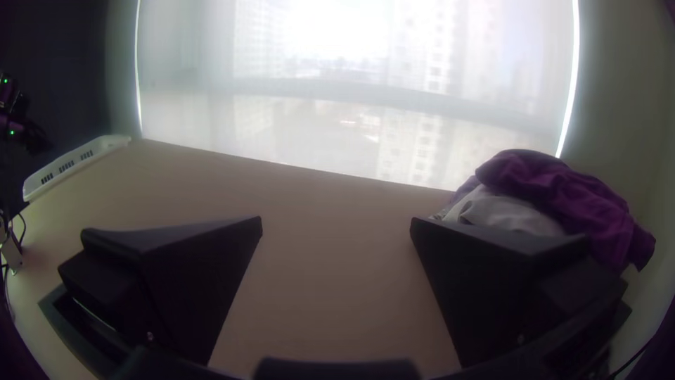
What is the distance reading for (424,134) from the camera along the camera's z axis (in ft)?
2.391

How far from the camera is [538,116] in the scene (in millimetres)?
570

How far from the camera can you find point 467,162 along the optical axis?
70.7 cm

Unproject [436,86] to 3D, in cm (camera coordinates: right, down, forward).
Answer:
(29.6, -22.5, 66.5)

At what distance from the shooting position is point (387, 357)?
0.186 m

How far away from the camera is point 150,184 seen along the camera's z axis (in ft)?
1.470

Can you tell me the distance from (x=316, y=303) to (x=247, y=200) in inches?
10.19

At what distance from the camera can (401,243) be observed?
359 mm

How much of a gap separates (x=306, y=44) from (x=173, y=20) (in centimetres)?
67.5

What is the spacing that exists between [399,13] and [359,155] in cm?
47.9

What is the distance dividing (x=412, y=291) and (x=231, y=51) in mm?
890

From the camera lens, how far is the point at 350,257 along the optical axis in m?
0.330

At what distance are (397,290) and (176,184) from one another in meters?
0.497

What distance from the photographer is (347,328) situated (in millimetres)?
221

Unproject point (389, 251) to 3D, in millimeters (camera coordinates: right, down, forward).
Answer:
(78, 137, 343)

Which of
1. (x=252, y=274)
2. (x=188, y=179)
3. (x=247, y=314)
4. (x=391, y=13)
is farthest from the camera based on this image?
(x=391, y=13)

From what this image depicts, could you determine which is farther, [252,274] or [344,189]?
[344,189]

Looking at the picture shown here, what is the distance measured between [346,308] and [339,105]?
2.064ft

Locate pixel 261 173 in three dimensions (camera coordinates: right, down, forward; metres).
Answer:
(-0.181, 0.028, 0.547)

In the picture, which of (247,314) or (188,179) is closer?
(247,314)

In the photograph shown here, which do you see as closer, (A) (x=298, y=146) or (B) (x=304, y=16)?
(B) (x=304, y=16)

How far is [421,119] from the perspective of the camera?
2.350 feet

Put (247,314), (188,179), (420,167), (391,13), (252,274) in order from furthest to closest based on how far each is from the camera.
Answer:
(420,167) → (391,13) → (188,179) → (252,274) → (247,314)
